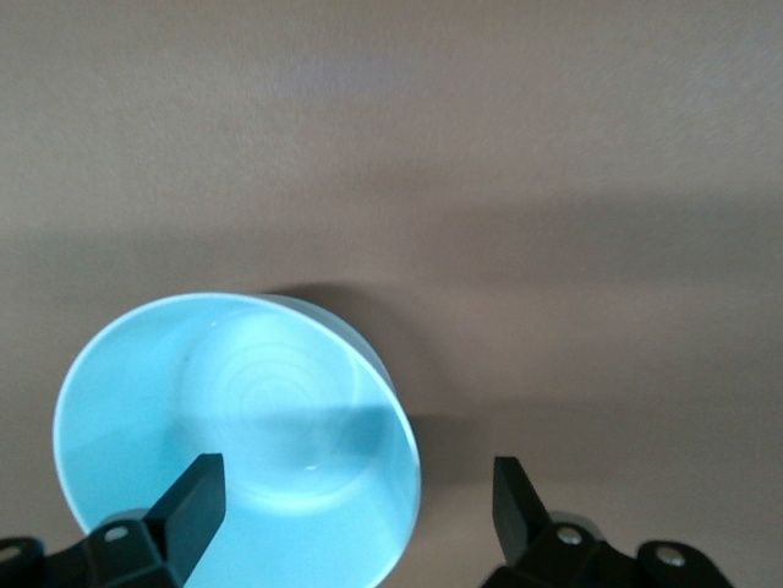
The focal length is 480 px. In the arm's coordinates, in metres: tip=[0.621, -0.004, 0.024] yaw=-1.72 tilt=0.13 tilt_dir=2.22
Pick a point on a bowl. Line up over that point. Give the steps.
Bowl: pixel (239, 423)
Spot straight below the gripper: (371, 436)
Gap right in the picture ~ -0.053 m
Gap up in the picture ~ 0.004 m
Picture right, in the arm's axes = (cos(yaw), sin(yaw)) = (cos(-1.72), sin(-1.72)) = (-0.149, -0.989)
Picture up, in the arm's axes = (-sin(yaw), cos(yaw)) = (0.989, -0.149)
Move = gap right * picture right + gap up * picture up = -0.053 * (-0.149, -0.989) + 0.004 * (0.989, -0.149) = (0.012, 0.052) m
New position = tip + move = (0.621, -0.004) + (0.012, 0.052) = (0.633, 0.048) m
Distance to move = sqrt(0.012**2 + 0.052**2) = 0.053 m
Lined up to begin with (within 0.02 m)? 0.053 >= 0.02, so no
